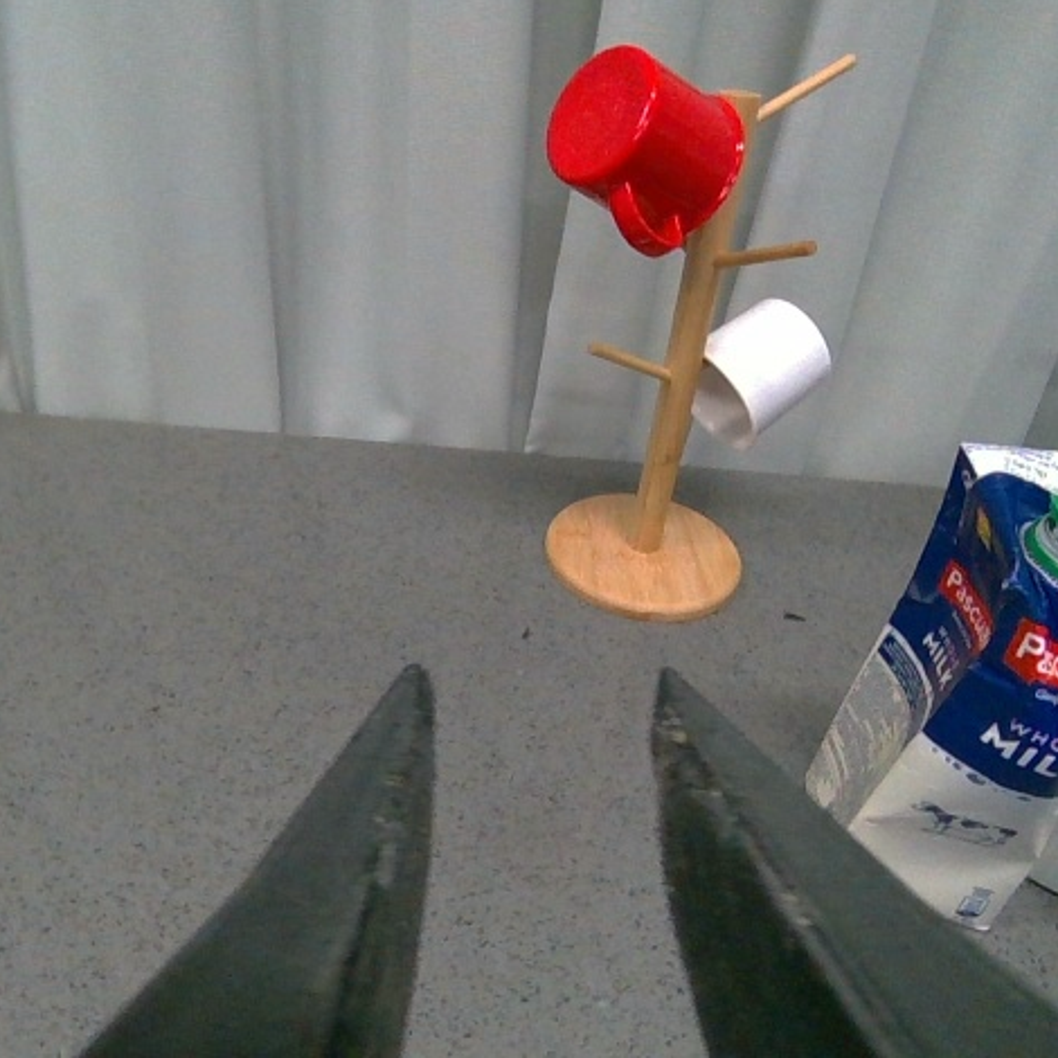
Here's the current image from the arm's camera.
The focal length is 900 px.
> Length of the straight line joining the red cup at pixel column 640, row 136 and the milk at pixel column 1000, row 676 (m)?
Roughly 0.264 metres.
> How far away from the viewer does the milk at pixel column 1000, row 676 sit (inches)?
I'd say 12.1 inches.
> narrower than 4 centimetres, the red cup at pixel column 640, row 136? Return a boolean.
False
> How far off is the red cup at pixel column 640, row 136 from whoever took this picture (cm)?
About 39.7 centimetres.
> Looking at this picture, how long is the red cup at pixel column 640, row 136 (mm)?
Around 94 millimetres, longest side.
